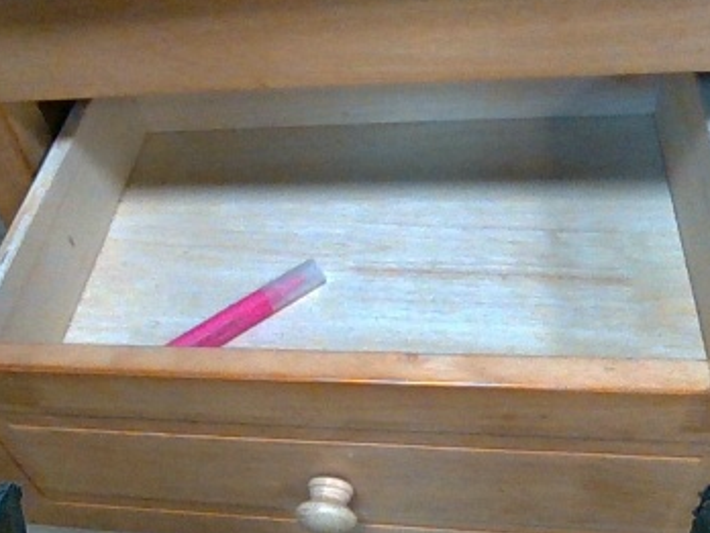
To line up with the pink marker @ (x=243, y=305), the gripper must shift left.
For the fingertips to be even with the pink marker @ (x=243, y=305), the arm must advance 30.6 cm.
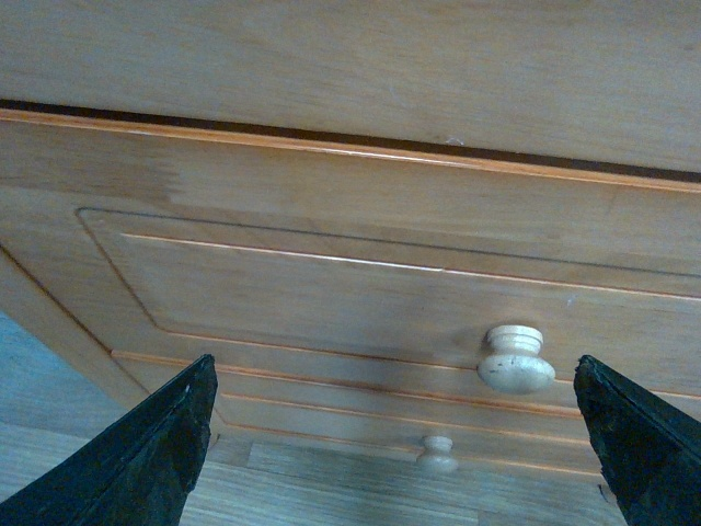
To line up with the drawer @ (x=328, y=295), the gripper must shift left.
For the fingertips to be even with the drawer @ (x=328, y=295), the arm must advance 4.8 cm.
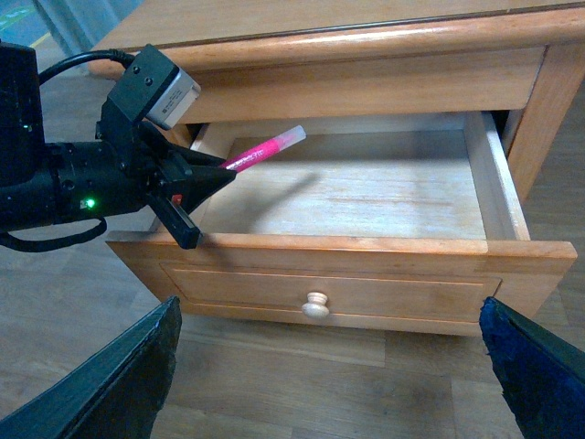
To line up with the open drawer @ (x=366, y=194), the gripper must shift right.
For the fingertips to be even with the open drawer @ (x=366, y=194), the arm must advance 32.7 cm.
